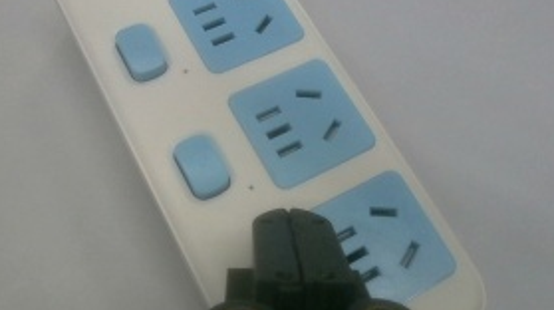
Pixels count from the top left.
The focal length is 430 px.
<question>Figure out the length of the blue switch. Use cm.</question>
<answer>1.8 centimetres</answer>
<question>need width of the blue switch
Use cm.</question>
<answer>1.3 centimetres</answer>
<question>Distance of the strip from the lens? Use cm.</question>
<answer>12.6 centimetres</answer>
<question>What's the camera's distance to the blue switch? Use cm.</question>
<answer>11.9 centimetres</answer>
